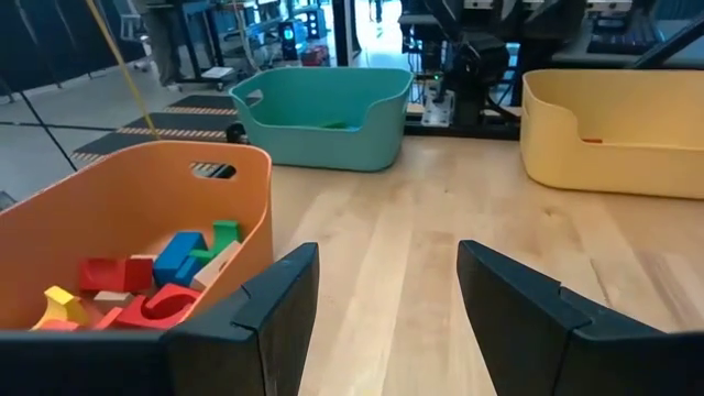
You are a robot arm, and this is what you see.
Q1. Along the gripper's pointing direction, would the orange bin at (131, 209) lie beyond a 0.1 m advance?
(1) Yes
(2) No
A1. (1)

Q2. What's the left-right separation from the fingertips to the orange bin?
(1) left by 0.26 m
(2) right by 0.26 m
A2. (1)

